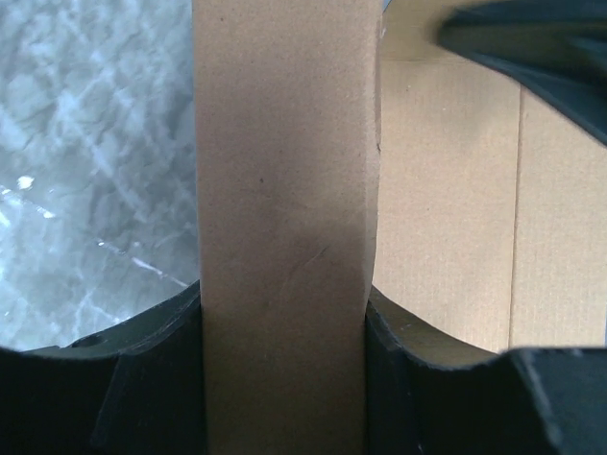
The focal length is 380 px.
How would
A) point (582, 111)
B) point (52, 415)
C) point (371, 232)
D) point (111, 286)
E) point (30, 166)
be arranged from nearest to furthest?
point (52, 415), point (371, 232), point (582, 111), point (30, 166), point (111, 286)

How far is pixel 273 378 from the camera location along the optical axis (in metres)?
0.101

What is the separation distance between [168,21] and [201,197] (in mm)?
172

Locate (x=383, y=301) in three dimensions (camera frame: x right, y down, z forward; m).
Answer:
(0.022, 0.021, 0.105)

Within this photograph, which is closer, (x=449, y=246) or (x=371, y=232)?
(x=371, y=232)

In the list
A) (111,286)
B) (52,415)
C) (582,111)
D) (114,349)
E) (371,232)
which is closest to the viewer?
(52,415)

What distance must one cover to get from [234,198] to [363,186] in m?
0.032

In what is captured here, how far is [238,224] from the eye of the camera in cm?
9.6

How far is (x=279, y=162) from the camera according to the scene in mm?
94

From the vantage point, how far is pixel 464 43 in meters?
0.114

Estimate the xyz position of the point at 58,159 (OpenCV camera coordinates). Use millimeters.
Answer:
(-127, -35, 192)

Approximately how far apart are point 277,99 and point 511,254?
0.167 metres

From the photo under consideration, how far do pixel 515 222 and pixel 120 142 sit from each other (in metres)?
0.218

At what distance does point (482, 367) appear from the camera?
0.133 ft

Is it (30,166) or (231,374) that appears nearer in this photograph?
(231,374)

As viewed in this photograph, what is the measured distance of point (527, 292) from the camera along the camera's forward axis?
0.205m

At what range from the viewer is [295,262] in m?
0.096

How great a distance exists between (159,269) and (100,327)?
0.147ft

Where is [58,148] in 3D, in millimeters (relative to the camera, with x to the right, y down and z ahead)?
(-127, -41, 192)

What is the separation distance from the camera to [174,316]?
0.304 feet

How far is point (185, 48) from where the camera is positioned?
22.2 cm

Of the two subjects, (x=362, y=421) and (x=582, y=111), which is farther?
(x=582, y=111)

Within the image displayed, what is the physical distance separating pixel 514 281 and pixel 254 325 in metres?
0.165
